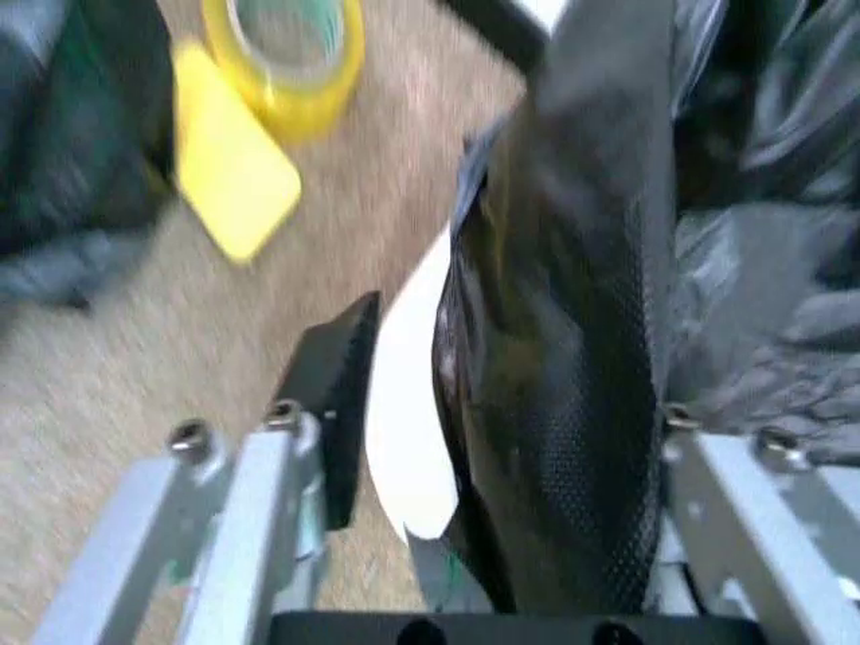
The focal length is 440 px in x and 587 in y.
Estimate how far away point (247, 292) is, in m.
0.339
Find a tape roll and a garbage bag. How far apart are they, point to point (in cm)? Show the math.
Tape roll: pixel (297, 101), depth ≈ 33.4 cm
Garbage bag: pixel (85, 63), depth ≈ 21.6 cm
Difference in the image plane ≈ 7.8 cm
Depth difference = 33.4 − 21.6 = 11.8 cm
Straight-line distance = √(difference in the image plane² + depth difference²) = √(7.8² + 11.8²) = 14.1 cm
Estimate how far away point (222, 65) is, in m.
0.321
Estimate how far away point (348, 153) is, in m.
0.387
